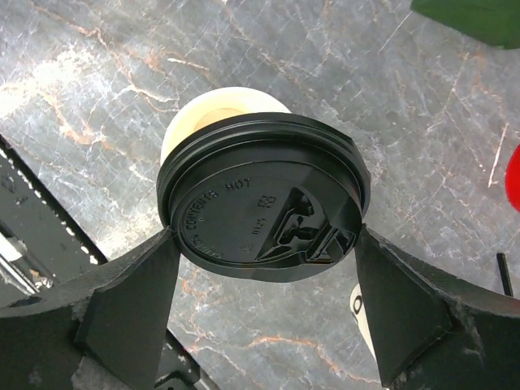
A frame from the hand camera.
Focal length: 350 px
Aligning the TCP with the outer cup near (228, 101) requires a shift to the left.
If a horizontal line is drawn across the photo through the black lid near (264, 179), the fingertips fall below it.
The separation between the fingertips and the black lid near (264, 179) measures 33 mm.
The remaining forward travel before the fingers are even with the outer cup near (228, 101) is 87 mm.
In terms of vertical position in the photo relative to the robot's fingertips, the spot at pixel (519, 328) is further down.
